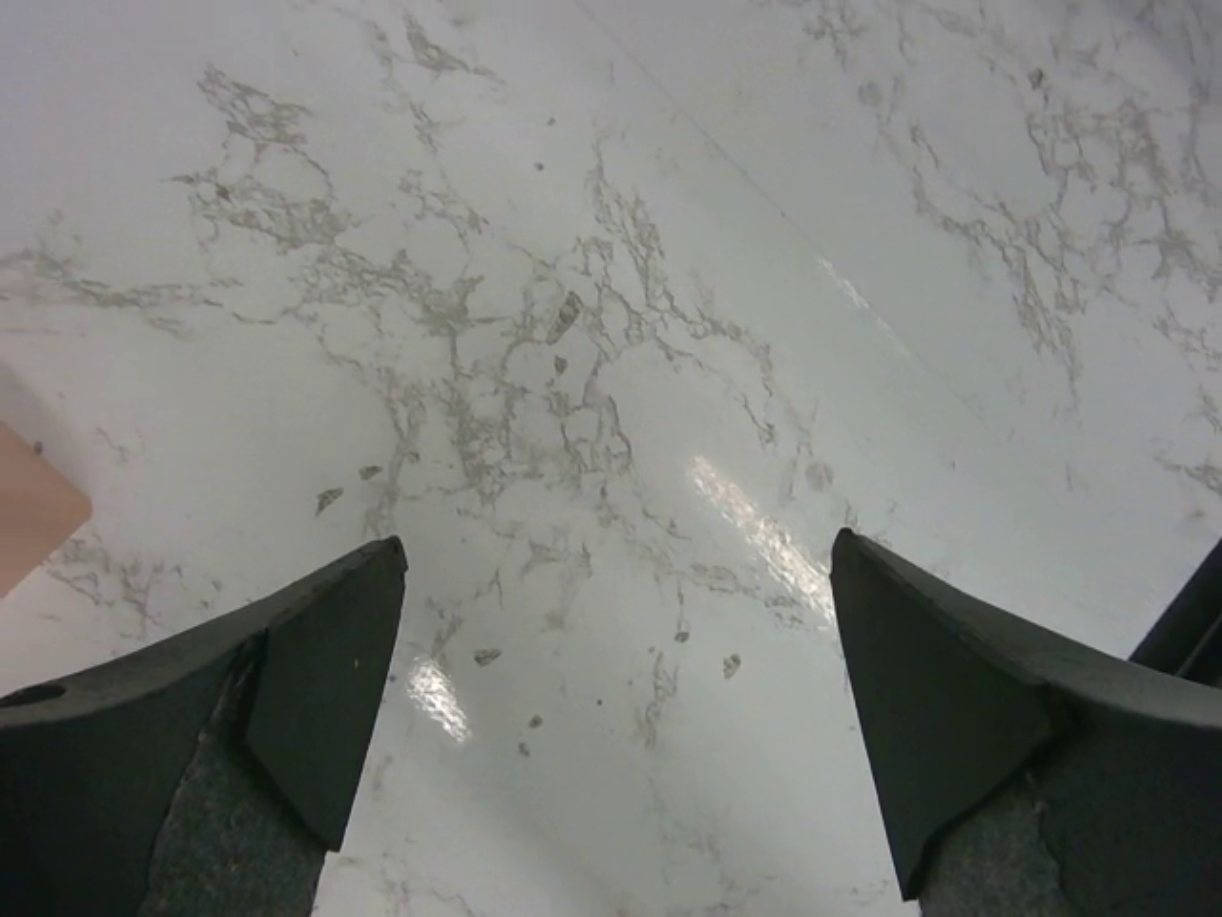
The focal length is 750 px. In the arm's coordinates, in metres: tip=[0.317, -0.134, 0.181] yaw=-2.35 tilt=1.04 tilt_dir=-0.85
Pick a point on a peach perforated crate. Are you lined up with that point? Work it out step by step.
Peach perforated crate: at (44, 507)
Going straight down, the gripper lands at: (573, 569)
Gap right in the picture: about -0.187 m
Gap up in the picture: about 0.020 m
Picture right, in the arm's axes = (cos(yaw), sin(yaw)) = (cos(-2.35), sin(-2.35)) = (-0.703, -0.711)
Picture up, in the arm's axes = (-sin(yaw), cos(yaw)) = (0.711, -0.703)
Move = gap right * picture right + gap up * picture up = -0.187 * (-0.703, -0.711) + 0.020 * (0.711, -0.703) = (0.146, 0.119) m
New position = tip + move = (0.317, -0.134) + (0.146, 0.119) = (0.463, -0.015) m
Length of the move = sqrt(0.146^2 + 0.119^2) = 0.188 m
Lined up (within 0.02 m)? 0.188 >= 0.02, so no
